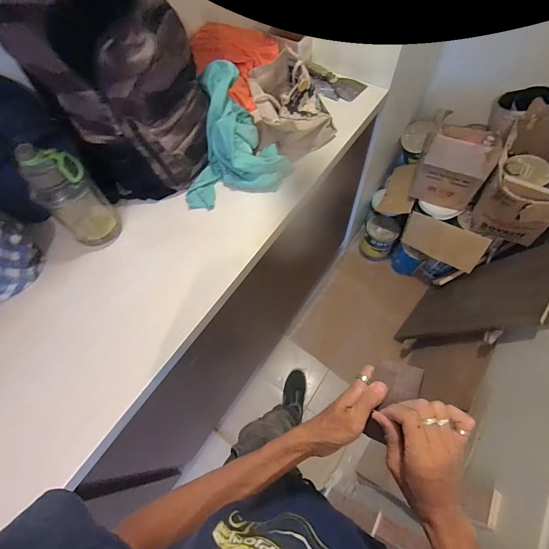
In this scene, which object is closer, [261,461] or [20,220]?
[261,461]

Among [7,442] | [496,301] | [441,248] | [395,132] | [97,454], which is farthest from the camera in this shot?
[395,132]

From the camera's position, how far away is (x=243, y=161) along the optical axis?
2.428ft

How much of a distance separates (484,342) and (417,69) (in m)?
1.253

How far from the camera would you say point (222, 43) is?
3.132 feet

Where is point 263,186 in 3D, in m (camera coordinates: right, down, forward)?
(-0.028, -0.223, 0.777)

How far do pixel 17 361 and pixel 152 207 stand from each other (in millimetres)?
431

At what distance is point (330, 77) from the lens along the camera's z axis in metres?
0.998

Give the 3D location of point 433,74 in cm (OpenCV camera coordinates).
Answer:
(74.1, -92.9, 142.5)

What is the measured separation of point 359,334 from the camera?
173.0 centimetres

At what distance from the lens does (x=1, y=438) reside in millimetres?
591

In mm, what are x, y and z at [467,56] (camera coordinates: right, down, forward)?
(844, -953, 1337)

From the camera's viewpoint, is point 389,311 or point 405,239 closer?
point 405,239

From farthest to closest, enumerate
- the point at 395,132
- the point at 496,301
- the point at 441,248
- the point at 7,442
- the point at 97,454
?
the point at 395,132 → the point at 441,248 → the point at 496,301 → the point at 7,442 → the point at 97,454

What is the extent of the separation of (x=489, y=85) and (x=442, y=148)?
1.664ft

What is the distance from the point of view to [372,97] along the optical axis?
0.946 m

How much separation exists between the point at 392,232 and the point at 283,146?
93.7cm

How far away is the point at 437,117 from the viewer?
1495 mm

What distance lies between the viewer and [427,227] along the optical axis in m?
1.395

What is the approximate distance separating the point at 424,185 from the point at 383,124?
48.7cm

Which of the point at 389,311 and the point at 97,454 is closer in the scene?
the point at 97,454

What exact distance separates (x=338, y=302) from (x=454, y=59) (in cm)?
128.0

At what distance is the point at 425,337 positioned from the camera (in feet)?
4.402
